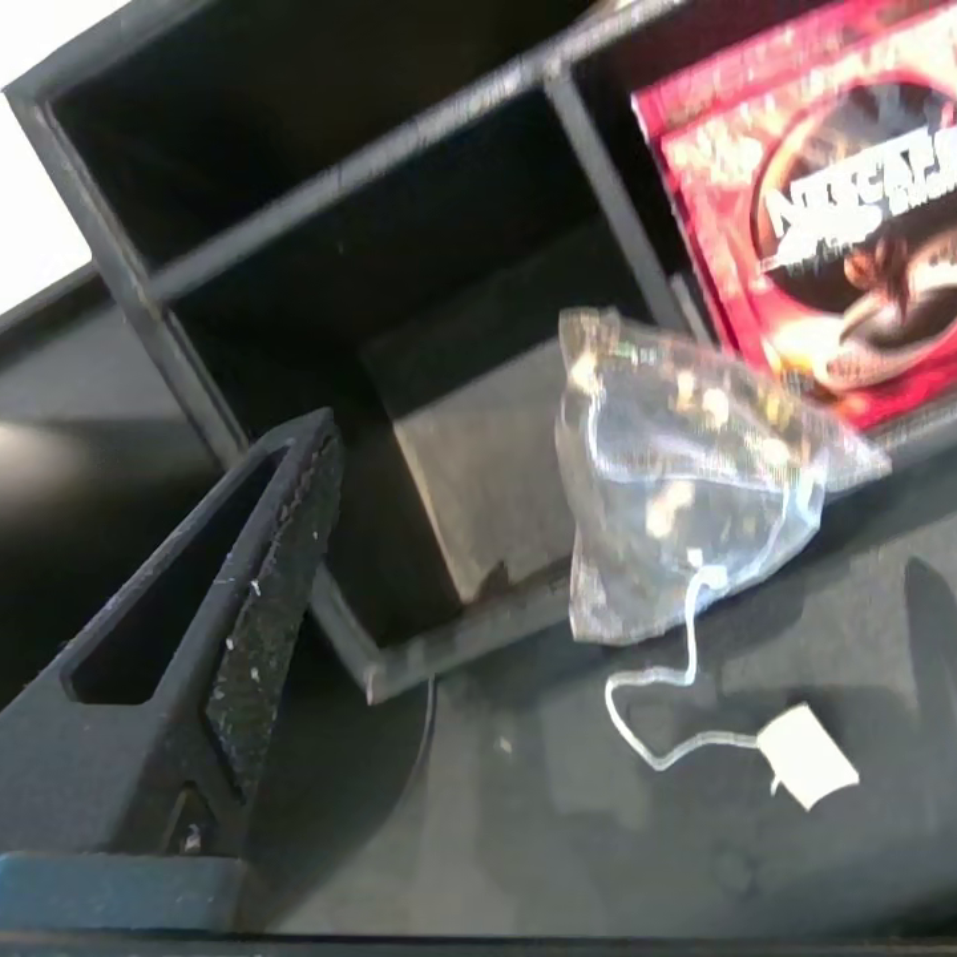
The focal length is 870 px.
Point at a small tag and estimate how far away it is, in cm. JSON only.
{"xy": [810, 754], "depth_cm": 21.3}
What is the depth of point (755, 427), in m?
0.128
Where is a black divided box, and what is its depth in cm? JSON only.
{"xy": [137, 278], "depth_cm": 14.8}
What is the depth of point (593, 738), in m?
0.223
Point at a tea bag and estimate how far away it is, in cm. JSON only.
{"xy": [677, 479], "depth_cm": 12.9}
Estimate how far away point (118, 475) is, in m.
0.164
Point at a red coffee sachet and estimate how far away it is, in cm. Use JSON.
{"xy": [868, 198], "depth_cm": 16.2}
